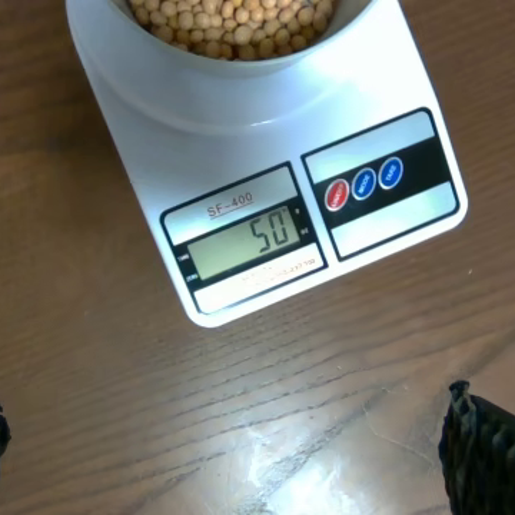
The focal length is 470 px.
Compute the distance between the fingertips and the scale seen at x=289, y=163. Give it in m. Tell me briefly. Roughly 0.153 m.
